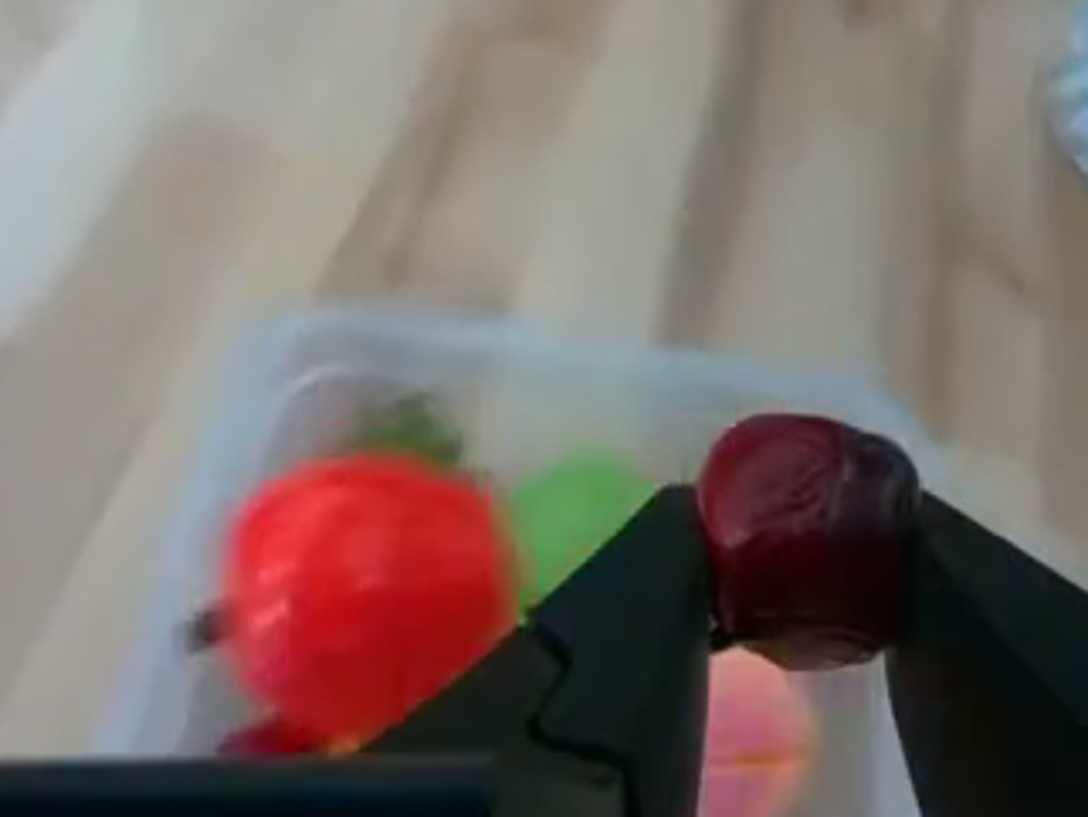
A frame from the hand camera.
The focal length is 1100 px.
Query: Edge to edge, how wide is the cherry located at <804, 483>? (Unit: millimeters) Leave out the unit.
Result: 17
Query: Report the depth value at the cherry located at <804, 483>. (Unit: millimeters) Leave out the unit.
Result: 97
